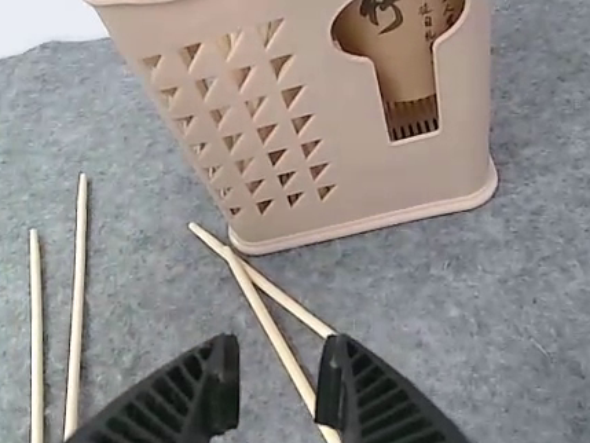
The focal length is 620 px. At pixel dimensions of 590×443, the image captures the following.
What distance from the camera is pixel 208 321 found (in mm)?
313

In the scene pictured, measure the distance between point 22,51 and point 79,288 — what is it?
281 mm

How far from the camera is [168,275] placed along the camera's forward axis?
339mm

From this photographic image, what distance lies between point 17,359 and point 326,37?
0.238 metres

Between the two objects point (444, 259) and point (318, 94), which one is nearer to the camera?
point (318, 94)

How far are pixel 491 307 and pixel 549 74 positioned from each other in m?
0.151

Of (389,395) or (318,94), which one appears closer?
(389,395)

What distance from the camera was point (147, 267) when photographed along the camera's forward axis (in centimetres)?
34.6

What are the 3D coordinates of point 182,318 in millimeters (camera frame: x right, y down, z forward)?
(-59, 50, 319)

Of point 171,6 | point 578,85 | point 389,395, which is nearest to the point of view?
point 389,395

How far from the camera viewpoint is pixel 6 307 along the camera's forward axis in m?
0.358

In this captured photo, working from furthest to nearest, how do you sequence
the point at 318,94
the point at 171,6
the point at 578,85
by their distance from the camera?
the point at 578,85 → the point at 318,94 → the point at 171,6

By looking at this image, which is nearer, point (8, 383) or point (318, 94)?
point (318, 94)

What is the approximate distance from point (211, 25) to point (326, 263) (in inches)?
5.38

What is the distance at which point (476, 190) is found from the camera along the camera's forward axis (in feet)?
1.011

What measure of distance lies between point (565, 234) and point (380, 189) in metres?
0.087

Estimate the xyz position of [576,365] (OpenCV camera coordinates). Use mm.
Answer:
(113, 58, 249)

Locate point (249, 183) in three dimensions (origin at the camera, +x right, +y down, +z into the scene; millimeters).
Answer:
(-22, -18, 295)

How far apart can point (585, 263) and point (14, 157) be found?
0.376 metres

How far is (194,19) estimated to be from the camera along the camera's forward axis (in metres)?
0.222

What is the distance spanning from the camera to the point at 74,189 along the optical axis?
40.7cm

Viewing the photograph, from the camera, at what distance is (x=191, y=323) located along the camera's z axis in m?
0.314

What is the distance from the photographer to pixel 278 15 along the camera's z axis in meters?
0.223
